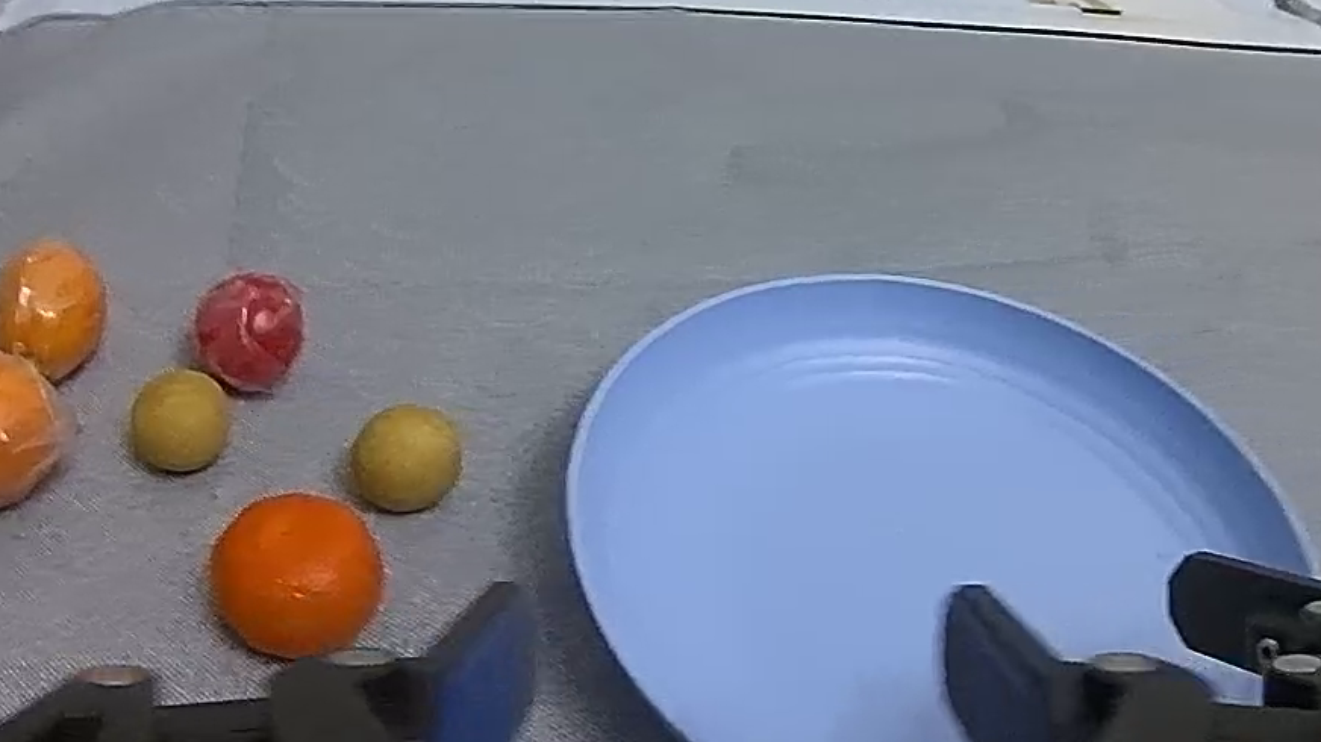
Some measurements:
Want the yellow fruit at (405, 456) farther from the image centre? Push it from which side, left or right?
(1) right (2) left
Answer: (1) right
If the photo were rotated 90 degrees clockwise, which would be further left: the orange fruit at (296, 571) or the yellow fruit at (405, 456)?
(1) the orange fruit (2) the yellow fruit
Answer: (1) the orange fruit
